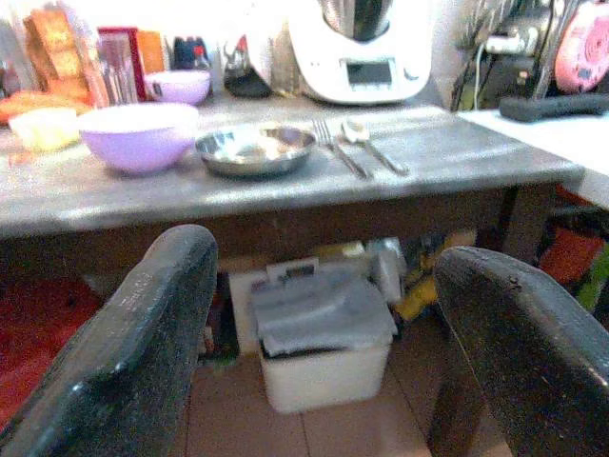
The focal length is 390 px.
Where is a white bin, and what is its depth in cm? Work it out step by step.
Position in the image: (324, 362)
Edge pixels: (266, 386), (383, 373)
Span in pixels = sqrt((383 - 266)^2 + (386 - 373)^2) = 118 px
Physical span ≈ 29.6 cm
Depth = focal length * physical span / span in pixels = 390 * 29.6 / 118 = 97.8 cm
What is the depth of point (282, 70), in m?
0.974
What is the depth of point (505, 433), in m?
0.076
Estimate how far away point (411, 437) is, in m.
0.923
